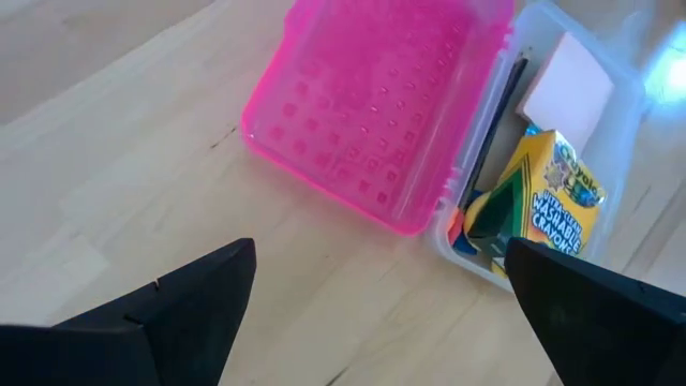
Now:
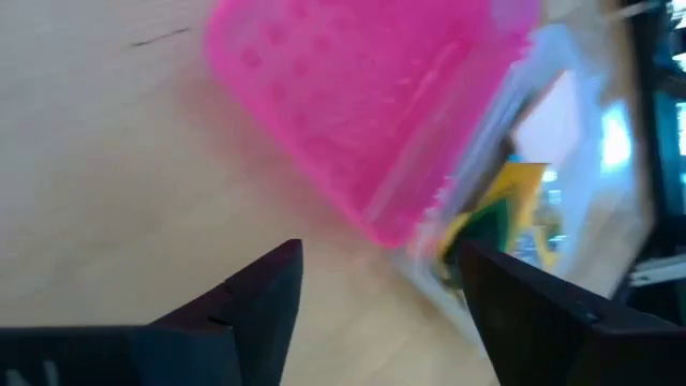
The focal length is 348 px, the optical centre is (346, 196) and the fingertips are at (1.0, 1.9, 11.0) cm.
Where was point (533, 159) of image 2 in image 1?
[545, 127]
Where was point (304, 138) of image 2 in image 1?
[327, 174]
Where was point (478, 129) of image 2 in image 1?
[476, 117]
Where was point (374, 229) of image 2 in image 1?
[400, 225]
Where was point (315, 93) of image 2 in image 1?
[328, 139]
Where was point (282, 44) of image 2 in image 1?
[295, 115]
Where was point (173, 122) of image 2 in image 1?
[240, 188]
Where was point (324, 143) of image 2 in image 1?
[346, 171]
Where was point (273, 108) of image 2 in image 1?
[298, 160]
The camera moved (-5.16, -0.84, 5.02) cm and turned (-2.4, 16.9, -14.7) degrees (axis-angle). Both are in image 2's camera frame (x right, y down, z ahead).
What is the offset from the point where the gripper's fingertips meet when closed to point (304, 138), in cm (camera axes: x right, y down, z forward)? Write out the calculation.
Match in image 1: (327, 174)
Lens distortion: small
Without the rotation = (327, 174) rotated by (2.4, -16.9, 14.7) degrees = (229, 140)
Parallax in x = 229 − 304 = -75 px
Pixels from centre = 229 − 346 = -117 px
Depth = (focal length × move right − pixels from centre × move ahead) ÷ parallax = (348 × (-5.16) − (-117) × 5.02) ÷ (-75) = (-1795.68 − (-587.34)) ÷ (-75) = -1208.34 ÷ (-75) = 16.1 cm
Right of the camera = (x − centre x) × depth ÷ focal length = (304 − 346) × 16.1 ÷ 348 = -1.9 cm
Down from the camera = (y − centre y) × depth ÷ focal length = (138 − 196) × 16.1 ÷ 348 = -2.7 cm
From the fingertips = (right, down, depth) − fingertips = (-1.9, -2.7, 16.1) − (1.0, 1.9, 11.0) = (-2.9, -4.6, 5.1) cm
Would closing now pinch that exact spot? no
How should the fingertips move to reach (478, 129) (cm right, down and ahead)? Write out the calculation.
Match in image 1: (476, 117)
Lens distortion: small
Without the rotation = (476, 117) rotated by (2.4, -16.9, 14.7) degrees = (386, 129)
Parallax in x = 386 − 478 = -92 px
Pixels from centre = 386 − 346 = 40 px
Depth = (focal length × move right − pixels from centre × move ahead) ÷ parallax = (348 × (-5.16) − 40 × 5.02) ÷ (-92) = (-1795.68 − 200.8) ÷ (-92) = -1996.48 ÷ (-92) = 21.7 cm
Right of the camera = (x − centre x) × depth ÷ focal length = (478 − 346) × 21.7 ÷ 348 = 8.2 cm
Down from the camera = (y − centre y) × depth ÷ focal length = (129 − 196) × 21.7 ÷ 348 = -4.2 cm
From the fingertips = (right, down, depth) − fingertips = (8.2, -4.2, 21.7) − (1.0, 1.9, 11.0) = (7.2, -6.1, 10.7) cm
Would closing now pinch that exact spot? no
